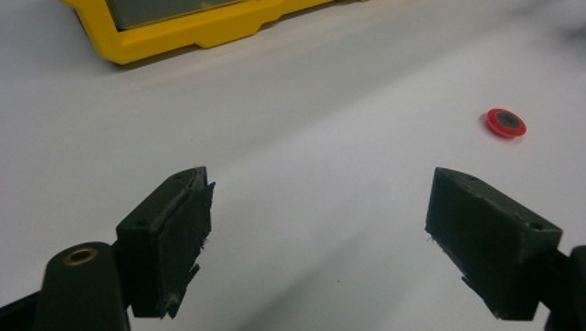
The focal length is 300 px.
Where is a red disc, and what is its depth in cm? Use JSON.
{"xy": [505, 124], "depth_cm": 22.1}
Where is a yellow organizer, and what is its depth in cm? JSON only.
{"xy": [208, 28], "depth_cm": 24.7}
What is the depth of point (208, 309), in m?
0.140
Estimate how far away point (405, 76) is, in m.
0.258
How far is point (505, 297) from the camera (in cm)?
6.9
